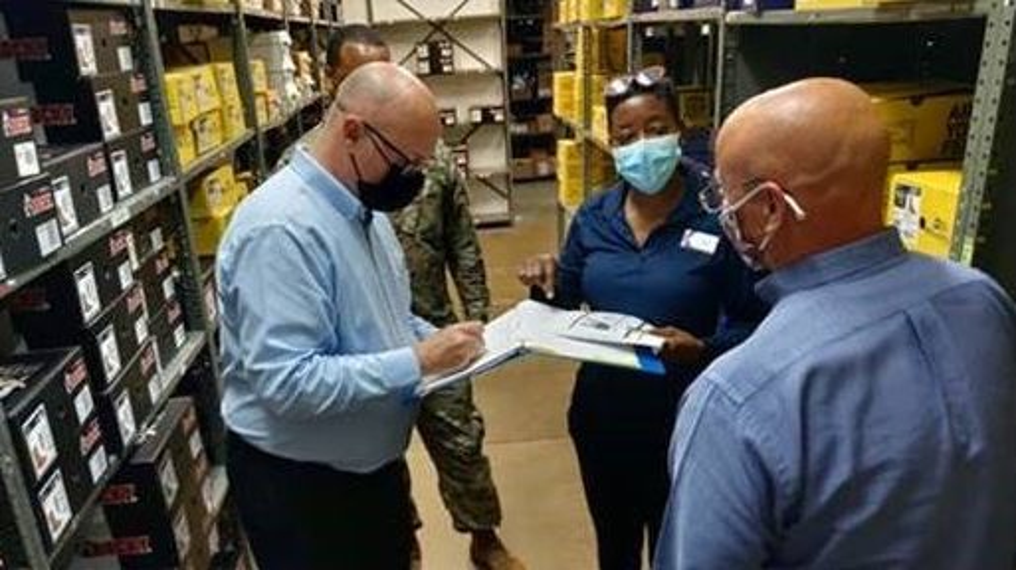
Which is nearest the camera out of the camouflage uniform sleeve located at (466, 252) and the black face mask located at (391, 183)? black face mask
